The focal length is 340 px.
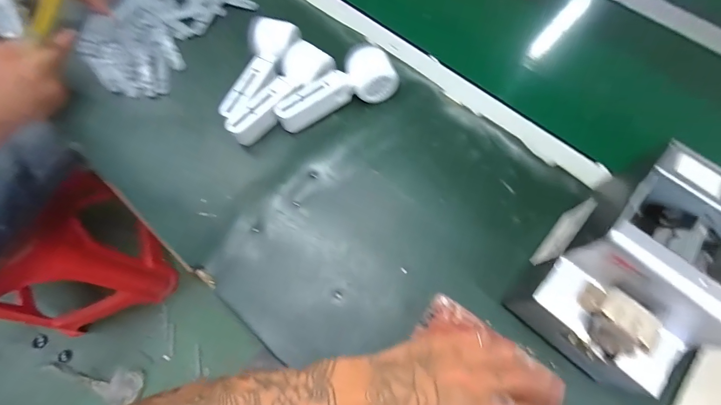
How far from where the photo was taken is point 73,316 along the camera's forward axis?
97.2cm

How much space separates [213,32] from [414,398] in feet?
1.908

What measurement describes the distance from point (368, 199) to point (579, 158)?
28.1cm

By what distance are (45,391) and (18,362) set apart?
117 mm

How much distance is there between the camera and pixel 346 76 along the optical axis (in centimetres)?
46.6

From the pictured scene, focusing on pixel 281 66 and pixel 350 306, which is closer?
pixel 350 306

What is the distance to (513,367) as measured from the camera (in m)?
0.288

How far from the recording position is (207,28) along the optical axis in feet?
1.800

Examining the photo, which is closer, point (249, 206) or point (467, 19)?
point (249, 206)

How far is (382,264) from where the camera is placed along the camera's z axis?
16.36 inches

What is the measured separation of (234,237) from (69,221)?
63.3 cm

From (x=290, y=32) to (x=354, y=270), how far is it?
0.337 metres

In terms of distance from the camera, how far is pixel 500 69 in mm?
1304

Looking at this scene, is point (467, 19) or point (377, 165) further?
point (467, 19)

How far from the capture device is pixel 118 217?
36.18 inches

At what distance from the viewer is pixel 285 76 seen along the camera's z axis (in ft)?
1.555

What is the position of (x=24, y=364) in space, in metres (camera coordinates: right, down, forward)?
(-1.015, 0.489, 1.040)

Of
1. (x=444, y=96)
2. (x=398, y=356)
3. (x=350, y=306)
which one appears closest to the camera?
(x=398, y=356)

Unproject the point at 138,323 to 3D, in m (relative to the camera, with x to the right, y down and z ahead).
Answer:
(-0.720, 0.391, 1.113)

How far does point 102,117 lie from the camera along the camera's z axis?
482 millimetres

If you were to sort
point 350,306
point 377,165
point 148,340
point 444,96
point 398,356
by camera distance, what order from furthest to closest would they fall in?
point 148,340, point 444,96, point 377,165, point 350,306, point 398,356

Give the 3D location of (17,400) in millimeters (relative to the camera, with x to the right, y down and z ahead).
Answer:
(-1038, 598, 1041)

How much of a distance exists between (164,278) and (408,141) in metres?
1.003
